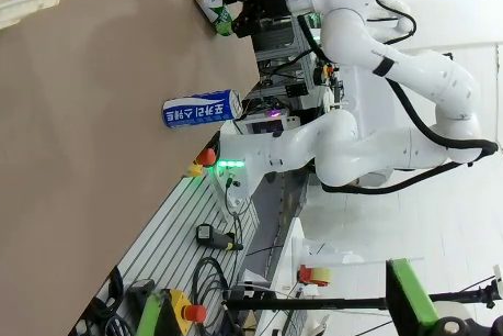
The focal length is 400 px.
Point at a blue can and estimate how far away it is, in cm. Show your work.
Pixel: (213, 107)
Edges: (199, 95), (204, 123)
Size in the image = sqrt((204 - 199)^2 + (123 - 95)^2) = 28 px
Real size ≈ 5.0 cm
Distance = focal length * real size / size in the image = 400 * 5.0 / 28 = 71.4 cm
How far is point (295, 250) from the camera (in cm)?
157.7
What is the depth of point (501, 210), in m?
2.781
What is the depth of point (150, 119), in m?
0.701
